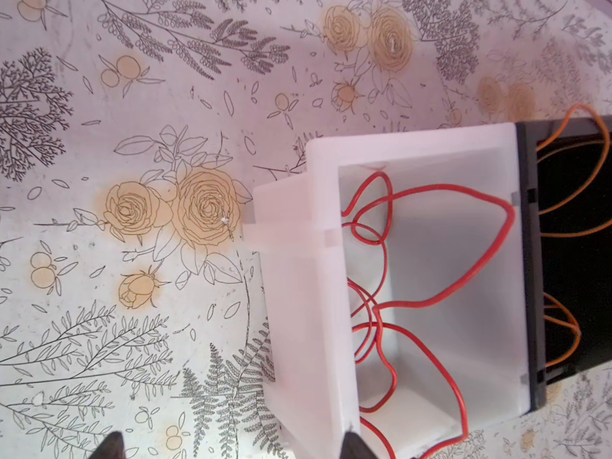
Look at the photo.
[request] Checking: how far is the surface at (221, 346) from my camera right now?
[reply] Maybe 19.3 cm.
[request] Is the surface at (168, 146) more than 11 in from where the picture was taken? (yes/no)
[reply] no
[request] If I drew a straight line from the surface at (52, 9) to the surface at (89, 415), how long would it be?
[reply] It comes to 18.7 cm.
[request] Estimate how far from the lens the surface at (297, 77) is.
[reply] Estimated at 22.2 cm.
